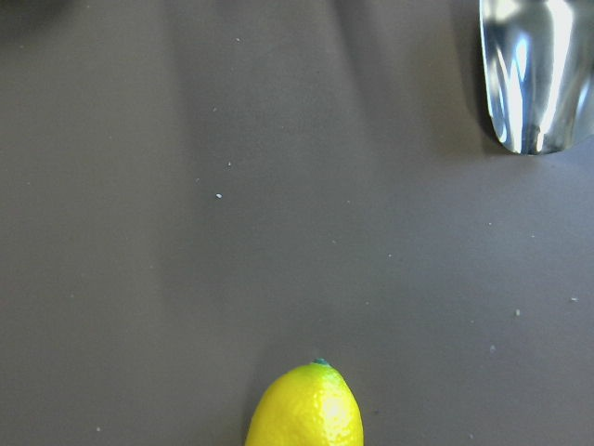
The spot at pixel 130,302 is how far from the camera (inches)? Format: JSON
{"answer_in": 11.1}
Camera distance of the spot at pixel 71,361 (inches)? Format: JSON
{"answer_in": 10.9}
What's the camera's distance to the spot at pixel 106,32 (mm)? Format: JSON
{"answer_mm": 325}
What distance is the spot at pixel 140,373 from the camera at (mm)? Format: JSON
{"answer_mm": 271}
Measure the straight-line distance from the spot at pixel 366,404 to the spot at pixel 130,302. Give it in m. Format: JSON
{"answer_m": 0.163}
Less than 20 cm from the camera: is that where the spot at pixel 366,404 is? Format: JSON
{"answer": false}
